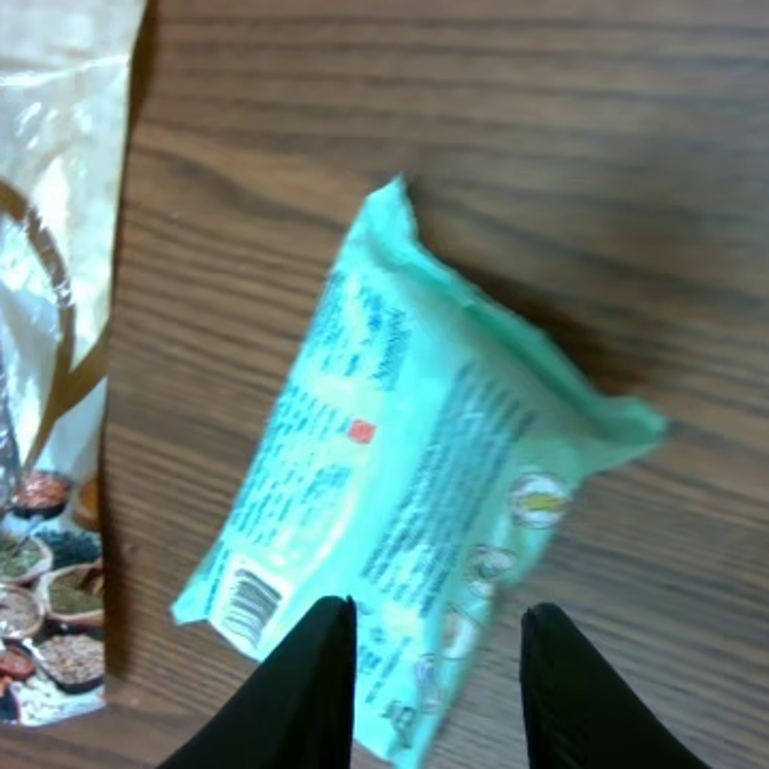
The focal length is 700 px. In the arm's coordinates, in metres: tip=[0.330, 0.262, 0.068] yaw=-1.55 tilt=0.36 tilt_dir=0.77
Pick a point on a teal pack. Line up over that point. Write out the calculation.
Teal pack: at (443, 428)
Where the gripper would land: (497, 529)
Gap right in the picture ≈ -0.013 m
Gap up in the picture ≈ 0.018 m
Picture right, in the arm's axes = (cos(yaw), sin(yaw)) = (cos(-1.55), sin(-1.55)) = (0.021, -1.000)
Picture up, in the arm's axes = (-sin(yaw), cos(yaw)) = (1.000, 0.021)
Move = gap right × picture right + gap up × picture up = -0.013 × (0.021, -1.000) + 0.018 × (1.000, 0.021) = (0.018, 0.013) m
Goal = tip + move = (0.330, 0.262) + (0.018, 0.013) = (0.348, 0.275) m
Distance to move = √(0.018² + 0.013²) = 0.022 m
Lined up already (within 0.02 m)? 0.022 ≥ 0.02, so no
